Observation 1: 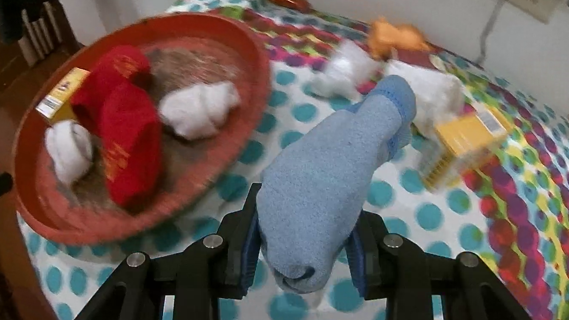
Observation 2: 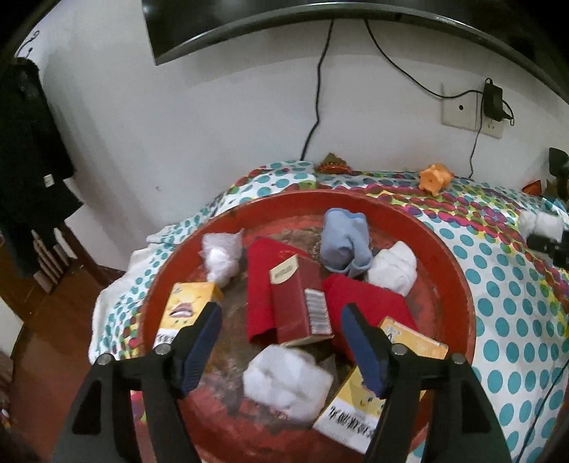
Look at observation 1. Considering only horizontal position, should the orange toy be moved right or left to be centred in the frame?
left
